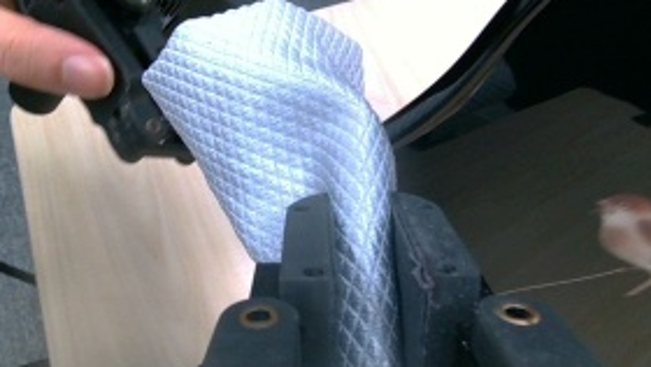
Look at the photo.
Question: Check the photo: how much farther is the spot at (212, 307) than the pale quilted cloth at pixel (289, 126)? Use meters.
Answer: ~0.176 m

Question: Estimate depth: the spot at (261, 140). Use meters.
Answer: ~0.103 m

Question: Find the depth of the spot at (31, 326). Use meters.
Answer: ~0.922 m

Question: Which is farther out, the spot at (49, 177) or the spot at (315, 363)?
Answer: The spot at (49, 177)

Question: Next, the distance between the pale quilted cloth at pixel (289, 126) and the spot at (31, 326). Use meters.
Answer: ~1.026 m

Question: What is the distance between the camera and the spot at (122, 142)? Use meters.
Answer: ~0.168 m

